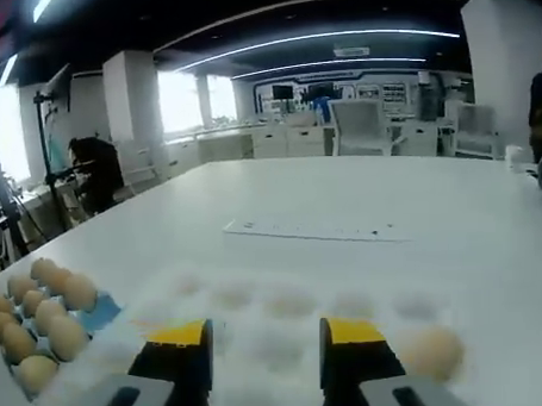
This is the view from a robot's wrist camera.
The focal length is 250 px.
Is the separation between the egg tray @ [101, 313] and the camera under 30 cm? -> yep
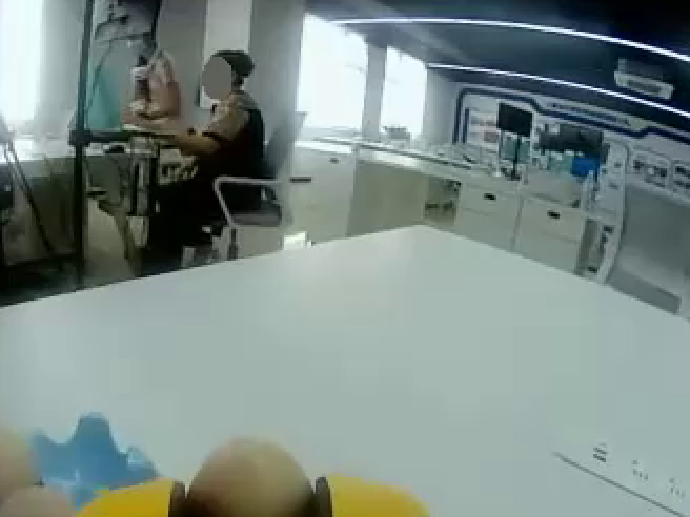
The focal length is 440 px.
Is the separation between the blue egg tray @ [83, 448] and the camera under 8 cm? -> nope
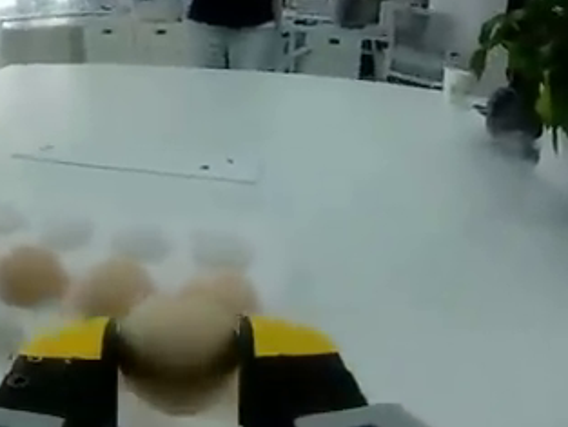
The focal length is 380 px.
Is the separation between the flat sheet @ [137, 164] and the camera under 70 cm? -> yep
